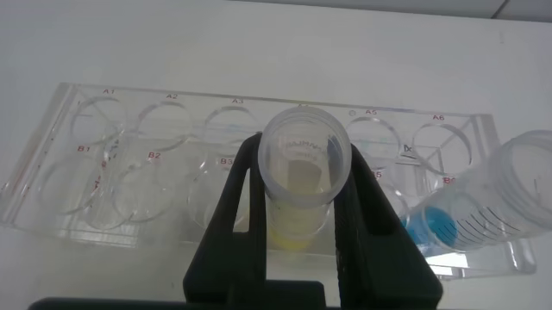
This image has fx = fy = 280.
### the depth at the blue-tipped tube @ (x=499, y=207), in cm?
~8.9 cm.

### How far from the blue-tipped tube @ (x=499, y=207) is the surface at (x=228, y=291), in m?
~0.088 m.

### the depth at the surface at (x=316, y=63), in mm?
~264 mm.

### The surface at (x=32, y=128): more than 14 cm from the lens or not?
Yes.

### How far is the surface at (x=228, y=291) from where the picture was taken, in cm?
~6.7 cm.

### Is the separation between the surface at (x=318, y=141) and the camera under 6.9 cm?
No.

